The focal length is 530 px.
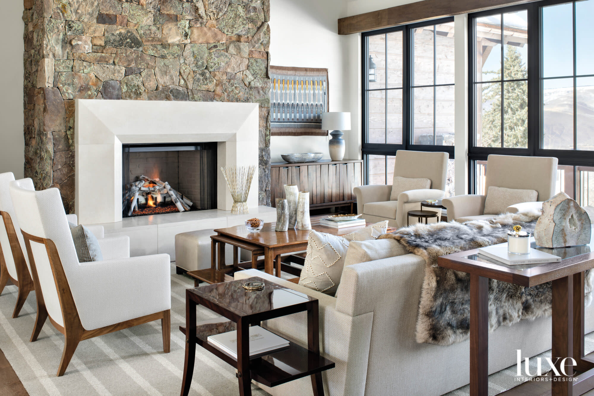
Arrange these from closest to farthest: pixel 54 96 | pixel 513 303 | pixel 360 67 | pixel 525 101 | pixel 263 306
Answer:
pixel 263 306, pixel 513 303, pixel 54 96, pixel 525 101, pixel 360 67

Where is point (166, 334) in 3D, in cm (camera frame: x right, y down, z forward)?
(-72, 75, 293)

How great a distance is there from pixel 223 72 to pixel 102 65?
1280mm

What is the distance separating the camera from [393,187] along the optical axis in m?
6.31

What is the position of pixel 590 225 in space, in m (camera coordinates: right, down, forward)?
(1.28, 0.12, 2.31)

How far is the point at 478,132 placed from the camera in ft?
20.9

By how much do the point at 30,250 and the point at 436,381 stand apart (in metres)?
2.27

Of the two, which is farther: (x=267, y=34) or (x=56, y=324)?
(x=267, y=34)

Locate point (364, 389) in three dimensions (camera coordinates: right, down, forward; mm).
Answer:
(265, 756, 2092)

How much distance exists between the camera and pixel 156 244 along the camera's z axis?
5.07 m

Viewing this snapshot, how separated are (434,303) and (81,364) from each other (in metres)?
1.85

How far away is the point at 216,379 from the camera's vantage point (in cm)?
258

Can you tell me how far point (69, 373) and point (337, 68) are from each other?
19.7 ft

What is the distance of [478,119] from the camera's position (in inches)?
250

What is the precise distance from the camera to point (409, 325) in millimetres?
2191

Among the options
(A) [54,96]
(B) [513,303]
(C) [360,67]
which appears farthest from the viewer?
(C) [360,67]

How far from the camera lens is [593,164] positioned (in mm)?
5305

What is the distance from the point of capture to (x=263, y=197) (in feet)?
20.3

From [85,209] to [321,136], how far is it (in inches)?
145

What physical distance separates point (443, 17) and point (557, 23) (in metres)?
1.42

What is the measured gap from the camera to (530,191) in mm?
5039

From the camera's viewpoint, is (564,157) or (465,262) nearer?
(465,262)

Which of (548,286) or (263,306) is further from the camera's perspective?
(548,286)
